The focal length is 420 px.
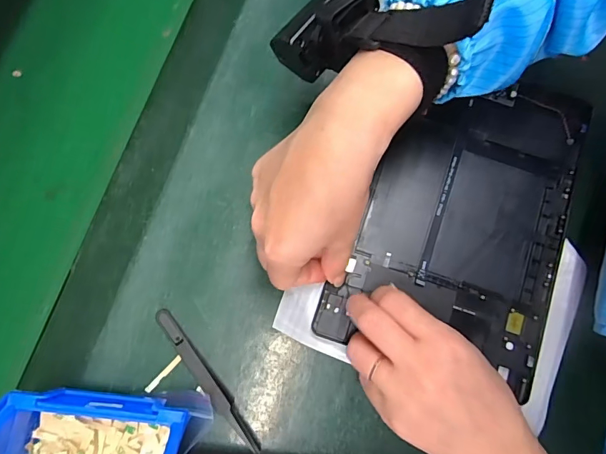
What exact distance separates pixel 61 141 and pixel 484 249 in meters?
0.335

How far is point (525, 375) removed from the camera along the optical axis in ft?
0.954

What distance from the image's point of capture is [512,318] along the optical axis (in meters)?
0.300

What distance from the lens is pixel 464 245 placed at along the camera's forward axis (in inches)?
12.16

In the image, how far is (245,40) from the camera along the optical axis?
1.134ft

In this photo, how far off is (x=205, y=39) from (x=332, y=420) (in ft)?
1.018

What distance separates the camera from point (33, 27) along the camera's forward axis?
1.187 ft

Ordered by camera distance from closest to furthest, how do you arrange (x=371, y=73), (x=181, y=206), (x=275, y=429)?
(x=371, y=73) → (x=275, y=429) → (x=181, y=206)

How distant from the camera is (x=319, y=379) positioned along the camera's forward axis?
0.294 m

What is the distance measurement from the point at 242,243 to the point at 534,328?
218 millimetres

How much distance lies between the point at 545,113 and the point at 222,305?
28.8cm

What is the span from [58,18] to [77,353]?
10.85 inches

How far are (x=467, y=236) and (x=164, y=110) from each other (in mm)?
249

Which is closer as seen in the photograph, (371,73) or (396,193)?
(371,73)

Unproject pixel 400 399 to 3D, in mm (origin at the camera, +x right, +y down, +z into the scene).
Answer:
(55, 98, 238)

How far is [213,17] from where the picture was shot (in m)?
0.354

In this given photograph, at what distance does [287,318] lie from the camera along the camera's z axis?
0.289 metres

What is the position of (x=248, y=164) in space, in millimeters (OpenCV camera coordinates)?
(-42, -48, 324)

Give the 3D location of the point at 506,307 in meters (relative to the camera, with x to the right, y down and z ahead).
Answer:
(0.146, 0.058, 0.302)

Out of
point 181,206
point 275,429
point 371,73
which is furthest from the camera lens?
point 181,206

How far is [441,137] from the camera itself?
324mm

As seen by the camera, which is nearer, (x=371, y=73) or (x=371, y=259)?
(x=371, y=73)
